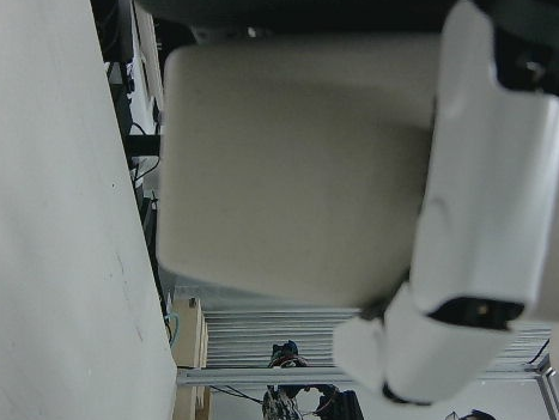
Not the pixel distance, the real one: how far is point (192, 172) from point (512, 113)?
about 55 mm

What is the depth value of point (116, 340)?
about 764 mm

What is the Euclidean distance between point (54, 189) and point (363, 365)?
about 470 mm

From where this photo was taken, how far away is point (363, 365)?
about 109 mm

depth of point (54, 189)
about 519 mm

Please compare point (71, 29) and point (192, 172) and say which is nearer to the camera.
point (192, 172)

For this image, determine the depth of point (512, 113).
about 71 mm

